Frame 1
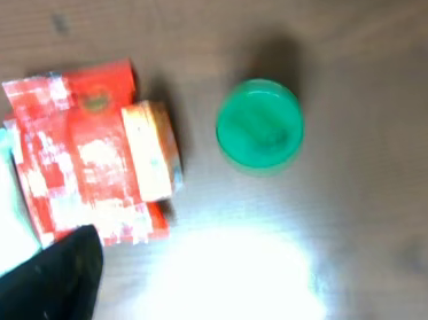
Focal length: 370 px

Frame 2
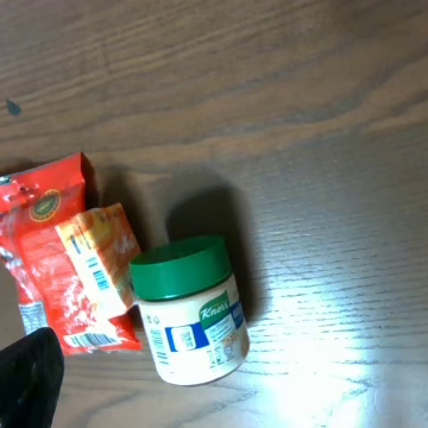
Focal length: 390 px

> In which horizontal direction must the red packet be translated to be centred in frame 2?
Right.
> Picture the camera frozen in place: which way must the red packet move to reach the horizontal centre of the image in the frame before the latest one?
Right.
